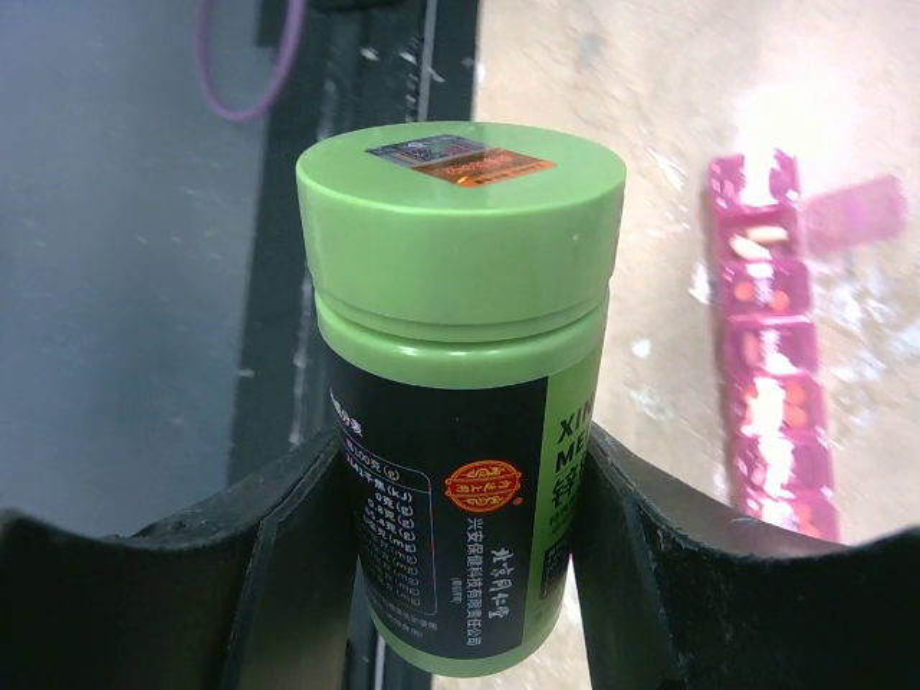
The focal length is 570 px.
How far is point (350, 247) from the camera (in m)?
0.07
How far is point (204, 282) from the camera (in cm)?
39.7
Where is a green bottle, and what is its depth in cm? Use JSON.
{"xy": [462, 237], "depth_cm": 6.7}
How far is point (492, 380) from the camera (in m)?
0.08
